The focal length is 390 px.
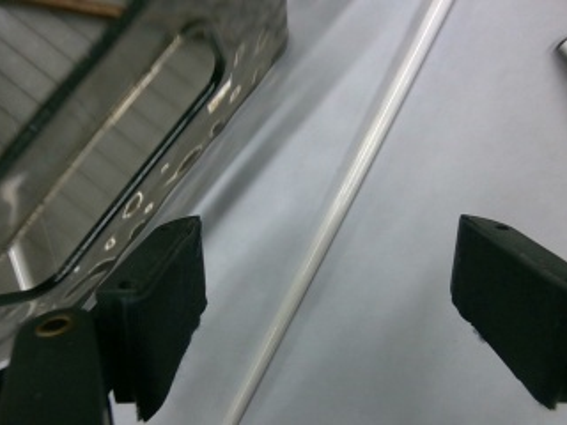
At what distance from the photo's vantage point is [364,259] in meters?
0.14

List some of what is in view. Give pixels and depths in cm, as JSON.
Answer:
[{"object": "white chopstick", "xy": [348, 186], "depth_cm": 14.3}]

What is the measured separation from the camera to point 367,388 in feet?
0.45

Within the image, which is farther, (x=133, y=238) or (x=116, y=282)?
(x=133, y=238)

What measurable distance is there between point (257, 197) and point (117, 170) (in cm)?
5.4

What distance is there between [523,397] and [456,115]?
106 mm

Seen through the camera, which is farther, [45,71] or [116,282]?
[45,71]

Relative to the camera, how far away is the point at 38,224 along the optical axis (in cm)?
14.6

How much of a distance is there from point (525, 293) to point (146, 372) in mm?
72

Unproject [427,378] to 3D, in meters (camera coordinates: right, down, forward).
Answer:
(0.052, 0.060, 0.137)

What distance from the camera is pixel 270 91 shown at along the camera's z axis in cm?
14.7

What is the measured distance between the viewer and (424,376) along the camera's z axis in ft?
0.45

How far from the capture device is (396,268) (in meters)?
0.14

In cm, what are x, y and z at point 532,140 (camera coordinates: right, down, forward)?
(9.4, -2.7, 14.0)

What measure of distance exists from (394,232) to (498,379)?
0.07 metres

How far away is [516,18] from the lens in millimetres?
143

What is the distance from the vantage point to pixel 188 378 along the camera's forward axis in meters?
0.14

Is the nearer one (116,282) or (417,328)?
(116,282)
